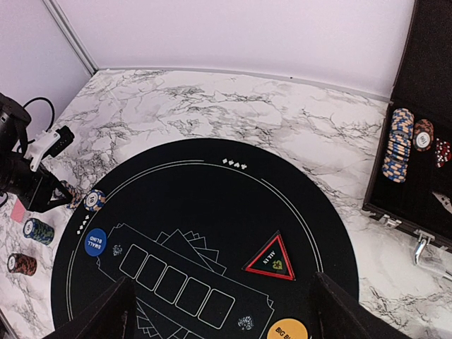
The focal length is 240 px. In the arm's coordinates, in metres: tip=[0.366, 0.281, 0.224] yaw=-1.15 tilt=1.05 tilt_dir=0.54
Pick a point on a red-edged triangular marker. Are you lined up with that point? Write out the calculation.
Red-edged triangular marker: pixel (270, 261)
Where the gripper would land if lowered straight down: (258, 301)
Gap right in the picture ≈ 0.018 m
Gap up in the picture ≈ 0.051 m
Picture right, in the arm's axes = (cos(yaw), sin(yaw)) = (cos(-1.15), sin(-1.15)) = (0.408, -0.913)
Picture up, in the arm's axes = (-sin(yaw), cos(yaw)) = (0.913, 0.408)
Move = gap right × picture right + gap up × picture up = 0.018 × (0.408, -0.913) + 0.051 × (0.913, 0.408) = (0.054, 0.004) m
Target = tip + move = (0.366, 0.281) + (0.054, 0.004) = (0.420, 0.285) m
Length of the move = √(0.054² + 0.004²) = 0.054 m
Lined up (within 0.02 m)? 0.054 ≥ 0.02, so no
